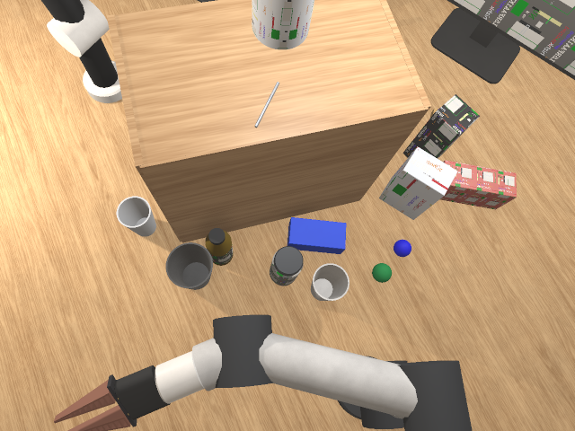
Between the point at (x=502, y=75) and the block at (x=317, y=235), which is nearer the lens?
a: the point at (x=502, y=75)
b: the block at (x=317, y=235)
b
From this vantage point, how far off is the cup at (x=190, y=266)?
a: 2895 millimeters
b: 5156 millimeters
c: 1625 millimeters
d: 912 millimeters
d
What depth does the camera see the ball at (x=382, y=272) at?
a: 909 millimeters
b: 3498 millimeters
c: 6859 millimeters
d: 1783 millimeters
a
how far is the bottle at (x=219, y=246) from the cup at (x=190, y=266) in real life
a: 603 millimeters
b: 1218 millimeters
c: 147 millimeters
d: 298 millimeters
c
